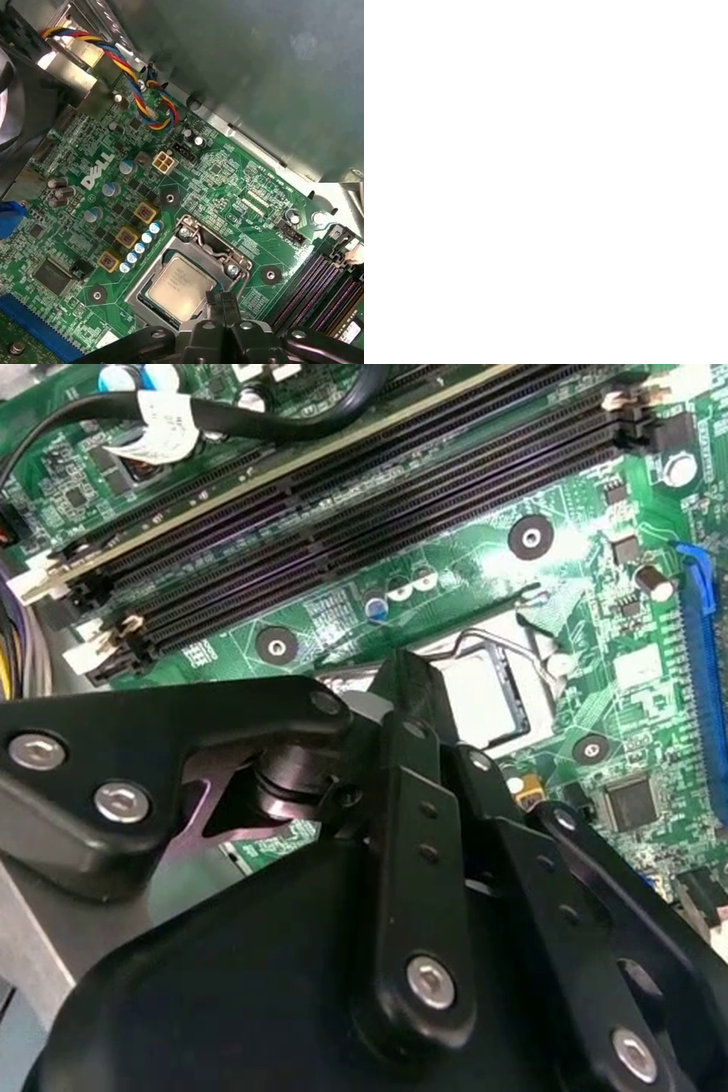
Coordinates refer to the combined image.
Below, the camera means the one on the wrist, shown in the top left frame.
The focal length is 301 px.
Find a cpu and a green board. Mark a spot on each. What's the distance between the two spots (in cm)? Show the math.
Cpu: pixel (181, 283), depth ≈ 17.6 cm
Green board: pixel (210, 178), depth ≈ 18.1 cm
Difference across the image ≈ 6.4 cm
Depth difference = 18.1 - 17.6 = 0.5 cm
Total distance = √(difference across the image² + depth difference²) = √(6.4² + 0.5²) = 6.4 cm
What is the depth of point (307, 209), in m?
0.178
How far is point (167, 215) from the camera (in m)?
0.182
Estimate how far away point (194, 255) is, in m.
0.176
